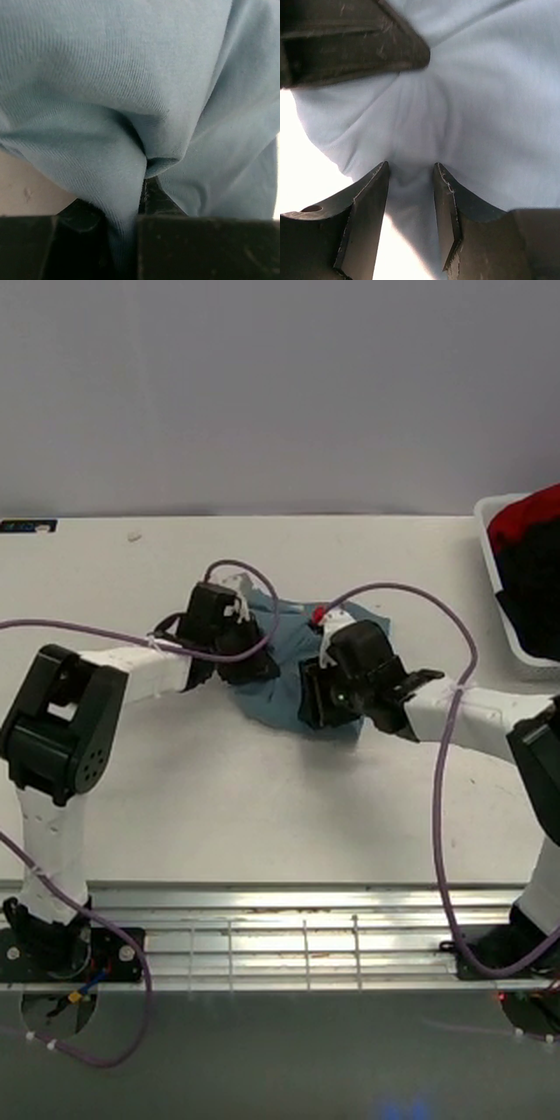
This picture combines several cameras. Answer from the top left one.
Input: Is the spot at <91, 1> nearer to the camera than the spot at <53, 244>, or the other way round?
Output: the spot at <53, 244>
Input: Estimate depth: the cloth at <133, 70>.
Output: roughly 0.088 m
Input: So how far away from us is the spot at <143, 153> in this picture?
Output: roughly 0.115 m
Input: Length of the straight line joining the spot at <104, 68> and the cloth at <133, 70>?
Output: roughly 0.011 m
Input: Identify the one closer to the camera: the spot at <40, 214> or the spot at <69, 69>.
Output: the spot at <69, 69>
Input: depth of the spot at <104, 68>
Output: roughly 0.083 m
Input: Is the spot at <103, 94> less than 0.04 m from the camera? Yes or no?
Output: no
